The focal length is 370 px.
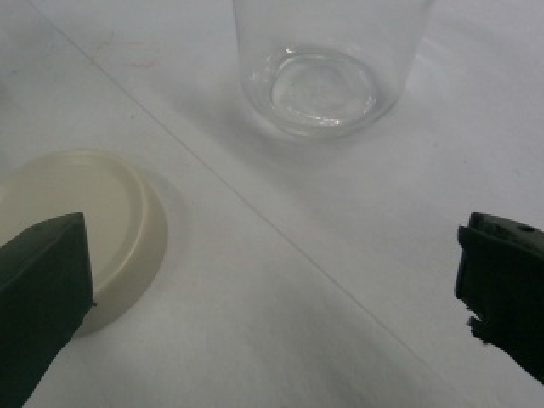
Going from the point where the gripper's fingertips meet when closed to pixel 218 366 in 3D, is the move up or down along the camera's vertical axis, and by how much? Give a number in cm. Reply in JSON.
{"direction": "down", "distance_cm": 5.3}

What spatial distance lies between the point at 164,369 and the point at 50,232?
0.264ft

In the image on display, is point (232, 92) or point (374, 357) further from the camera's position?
point (232, 92)

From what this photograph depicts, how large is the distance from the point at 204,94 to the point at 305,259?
0.379ft

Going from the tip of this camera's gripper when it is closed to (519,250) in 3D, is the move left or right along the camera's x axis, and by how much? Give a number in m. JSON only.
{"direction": "right", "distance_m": 0.049}

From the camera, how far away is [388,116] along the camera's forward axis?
0.20m

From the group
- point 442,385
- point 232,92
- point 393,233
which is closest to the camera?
point 442,385

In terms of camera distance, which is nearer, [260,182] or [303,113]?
[260,182]

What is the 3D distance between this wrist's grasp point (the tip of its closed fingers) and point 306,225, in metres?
0.05

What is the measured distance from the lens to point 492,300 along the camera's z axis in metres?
0.08

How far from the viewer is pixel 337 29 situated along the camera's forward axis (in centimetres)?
24.1

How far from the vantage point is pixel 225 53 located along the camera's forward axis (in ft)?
0.76

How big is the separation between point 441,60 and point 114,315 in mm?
219

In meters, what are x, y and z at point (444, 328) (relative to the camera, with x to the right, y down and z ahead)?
(0.062, 0.045, 0.140)

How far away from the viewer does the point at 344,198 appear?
0.17 metres

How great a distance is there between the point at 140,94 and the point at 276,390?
0.17m

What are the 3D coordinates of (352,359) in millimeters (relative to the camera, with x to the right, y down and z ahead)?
(28, 55, 134)

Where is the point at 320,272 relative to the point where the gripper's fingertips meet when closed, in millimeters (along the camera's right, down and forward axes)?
(21, 21, 39)

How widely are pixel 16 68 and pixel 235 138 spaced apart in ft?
0.54

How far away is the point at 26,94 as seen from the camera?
21.4 cm

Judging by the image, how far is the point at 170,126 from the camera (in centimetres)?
19.8

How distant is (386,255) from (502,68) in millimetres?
139

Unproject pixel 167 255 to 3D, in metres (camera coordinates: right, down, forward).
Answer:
(-0.045, 0.022, 0.156)

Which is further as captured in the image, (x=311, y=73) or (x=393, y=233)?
(x=311, y=73)

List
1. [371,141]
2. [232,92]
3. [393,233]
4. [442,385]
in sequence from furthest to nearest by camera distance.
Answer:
1. [232,92]
2. [371,141]
3. [393,233]
4. [442,385]

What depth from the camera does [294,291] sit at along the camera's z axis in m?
0.15

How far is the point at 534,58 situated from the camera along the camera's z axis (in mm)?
219
